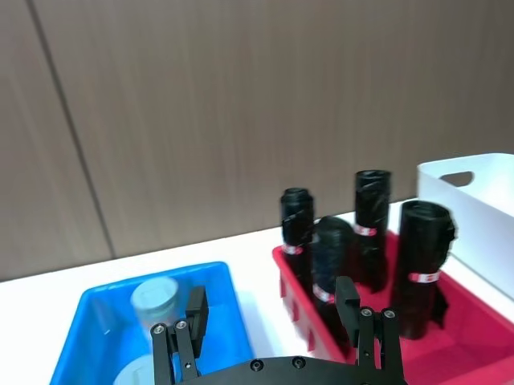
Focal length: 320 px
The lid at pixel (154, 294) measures 5.1 centimeters across.
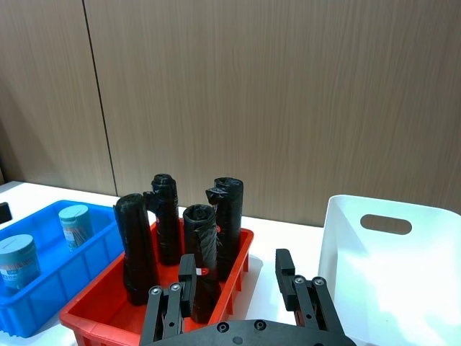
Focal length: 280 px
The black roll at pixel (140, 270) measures 3.6 centimeters across.
